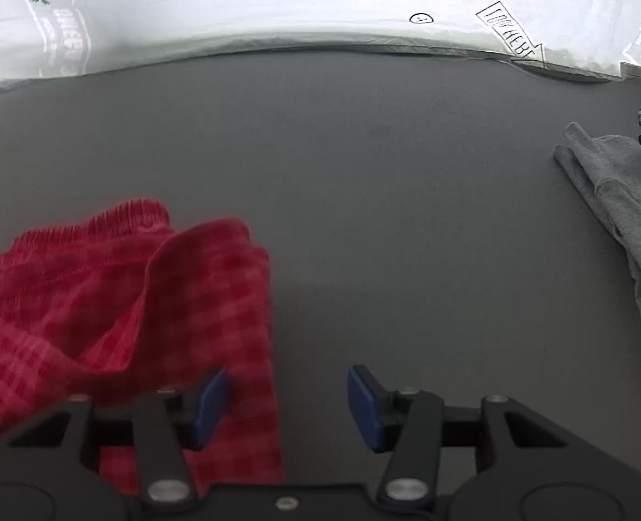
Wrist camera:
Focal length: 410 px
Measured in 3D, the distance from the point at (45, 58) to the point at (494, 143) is 23.6 inches.
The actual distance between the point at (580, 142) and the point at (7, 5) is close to 27.7 inches.
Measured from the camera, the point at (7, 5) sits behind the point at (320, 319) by 4.4 inches.
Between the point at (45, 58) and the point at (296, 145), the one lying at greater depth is the point at (45, 58).
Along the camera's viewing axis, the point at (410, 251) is 10.3 inches out.
